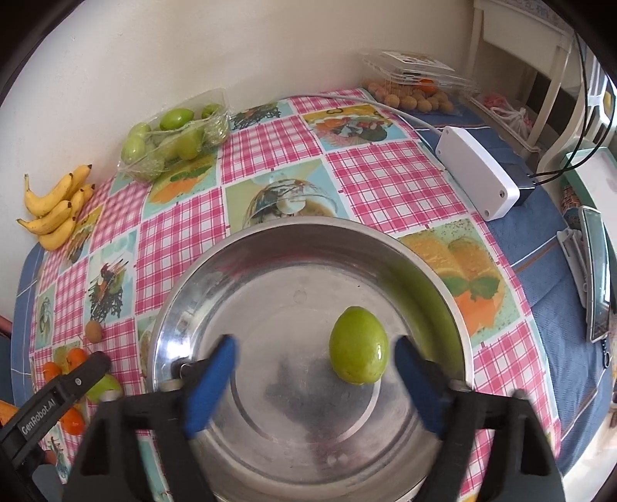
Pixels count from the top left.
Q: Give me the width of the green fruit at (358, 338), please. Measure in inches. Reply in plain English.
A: Width-wise, the green fruit at (358, 338) comes in at 1.5 inches.
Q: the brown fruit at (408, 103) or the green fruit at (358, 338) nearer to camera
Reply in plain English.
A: In the depth comparison of the brown fruit at (408, 103) and the green fruit at (358, 338), the closer one is the green fruit.
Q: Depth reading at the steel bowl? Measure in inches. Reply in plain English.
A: In this image, the depth of the steel bowl is roughly 5.8 inches.
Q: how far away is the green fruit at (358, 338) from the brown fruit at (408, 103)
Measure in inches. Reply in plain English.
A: As the crow flies, the brown fruit at (408, 103) to the green fruit at (358, 338) is 14.3 inches.
